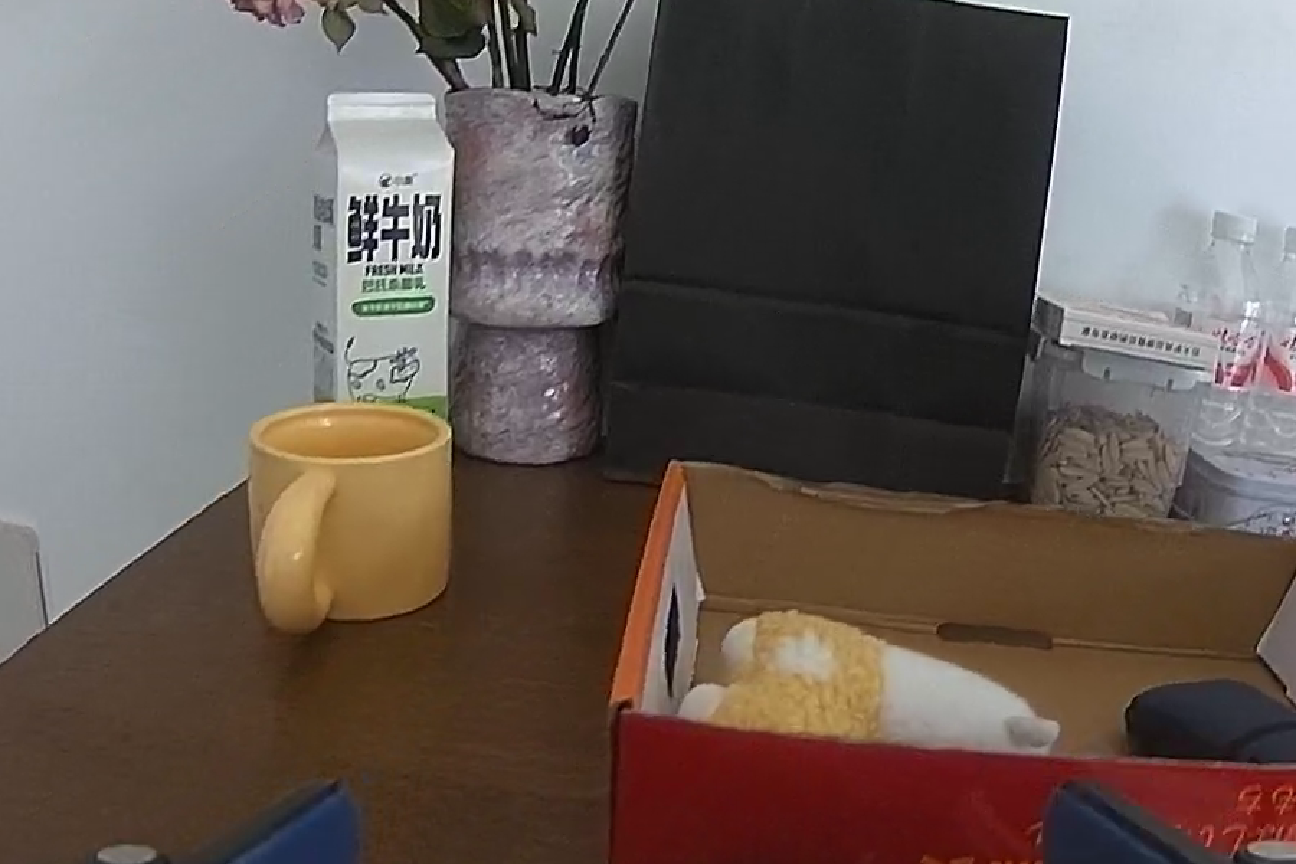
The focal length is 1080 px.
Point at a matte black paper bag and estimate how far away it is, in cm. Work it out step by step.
Pixel: (840, 241)
Edges: (636, 151), (1045, 203)
Size in the image = √((1045 - 636)² + (203 - 151)²) = 412 px
Real size ≈ 25.0 cm
Distance from the camera = focal length × real size / size in the image = 1080 × 25.0 / 412 = 65.5 cm
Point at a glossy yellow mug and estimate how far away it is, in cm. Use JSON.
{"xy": [350, 514], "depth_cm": 44.2}
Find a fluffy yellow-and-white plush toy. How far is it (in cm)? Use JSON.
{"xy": [854, 687], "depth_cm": 34.7}
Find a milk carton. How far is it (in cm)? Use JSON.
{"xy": [382, 255], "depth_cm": 59.8}
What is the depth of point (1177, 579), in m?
0.50
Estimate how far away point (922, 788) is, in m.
0.28
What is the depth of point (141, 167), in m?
0.76
